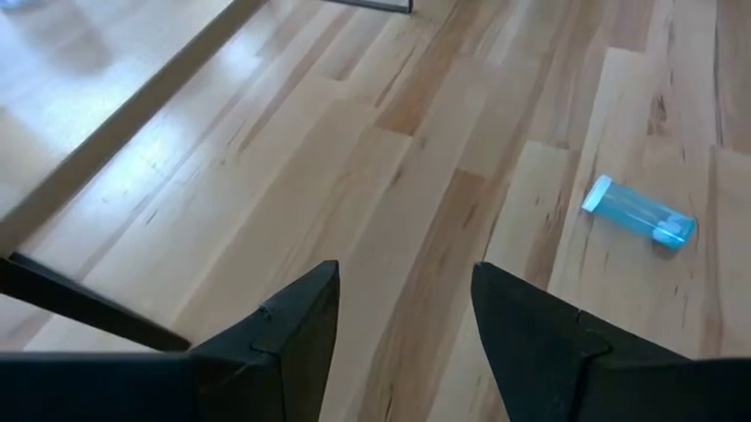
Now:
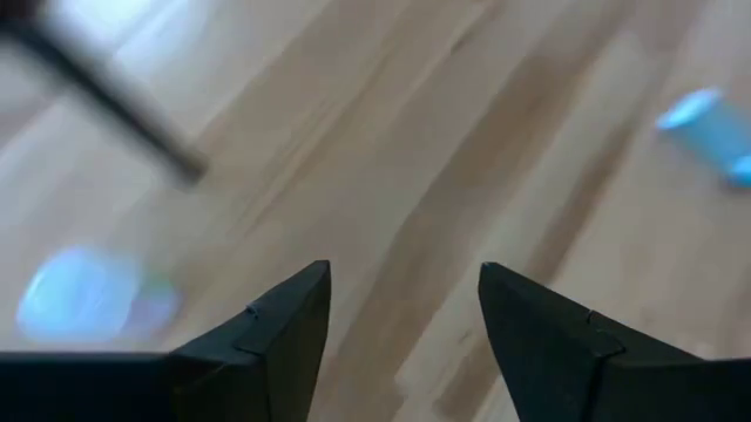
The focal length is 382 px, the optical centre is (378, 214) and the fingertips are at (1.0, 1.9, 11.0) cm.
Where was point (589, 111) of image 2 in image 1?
[520, 205]
